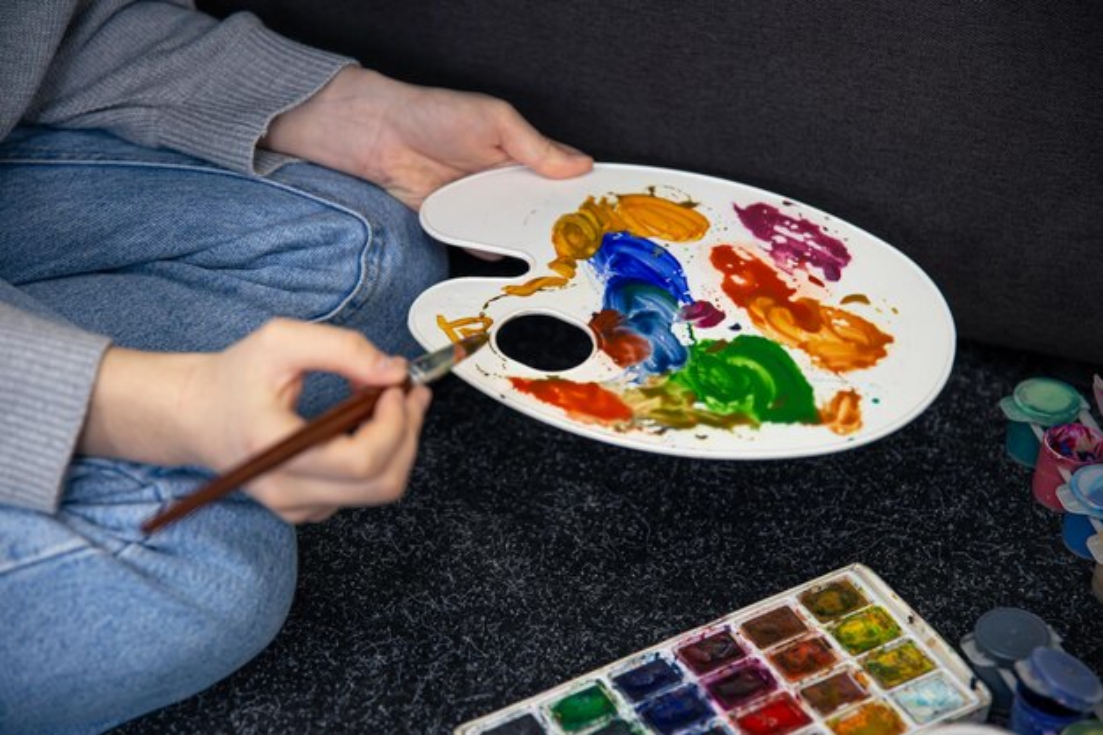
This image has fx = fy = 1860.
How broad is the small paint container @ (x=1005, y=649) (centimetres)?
I'd say 2.6 cm.
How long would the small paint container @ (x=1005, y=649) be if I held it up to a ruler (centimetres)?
Approximately 4.4 cm.
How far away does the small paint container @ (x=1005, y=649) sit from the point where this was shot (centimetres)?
It's roughly 77.6 cm from the lens.
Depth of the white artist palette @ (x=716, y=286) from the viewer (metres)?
Roughly 0.828 m from the viewpoint.
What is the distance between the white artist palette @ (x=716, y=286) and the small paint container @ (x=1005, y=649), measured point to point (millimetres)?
About 200 mm apart.
